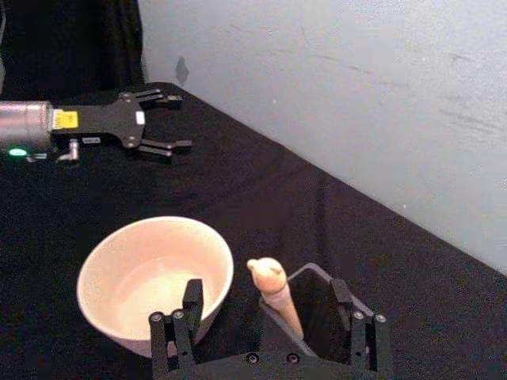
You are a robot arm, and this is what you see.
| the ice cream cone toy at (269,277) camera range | 171 mm |
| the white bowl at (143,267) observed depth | 332 mm |
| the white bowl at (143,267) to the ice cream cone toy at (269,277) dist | 207 mm |
